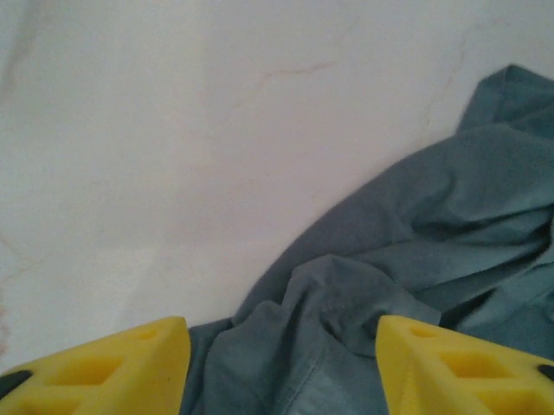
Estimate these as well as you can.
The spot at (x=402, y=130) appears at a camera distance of 0.314 meters.
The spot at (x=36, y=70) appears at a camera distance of 0.287 meters.
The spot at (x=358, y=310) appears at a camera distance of 0.218 meters.
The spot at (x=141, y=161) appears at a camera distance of 0.271 meters.
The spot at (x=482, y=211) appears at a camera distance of 0.243 meters.
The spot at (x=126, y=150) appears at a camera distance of 0.272 meters.
